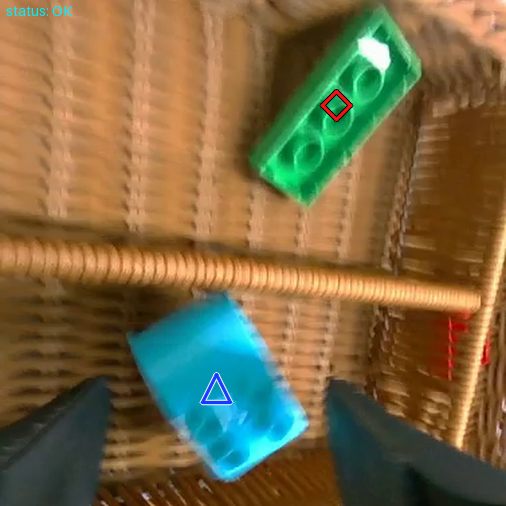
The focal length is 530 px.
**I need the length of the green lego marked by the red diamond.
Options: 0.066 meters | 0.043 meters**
0.066 meters

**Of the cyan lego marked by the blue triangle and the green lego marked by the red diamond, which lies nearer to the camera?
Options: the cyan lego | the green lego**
the cyan lego

